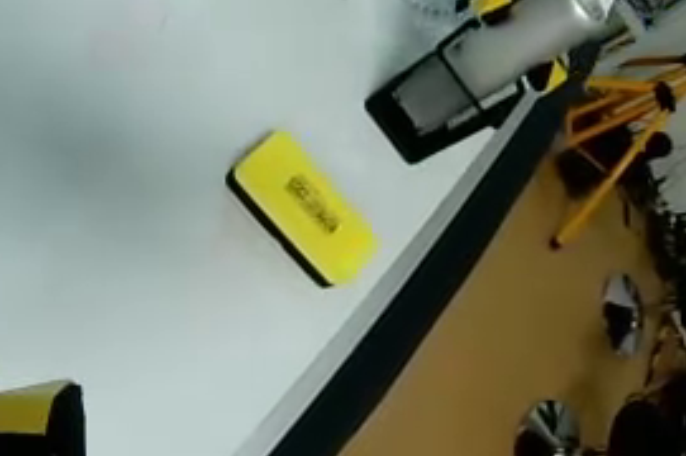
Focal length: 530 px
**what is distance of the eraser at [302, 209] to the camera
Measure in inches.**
14.0

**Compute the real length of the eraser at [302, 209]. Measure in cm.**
11.5

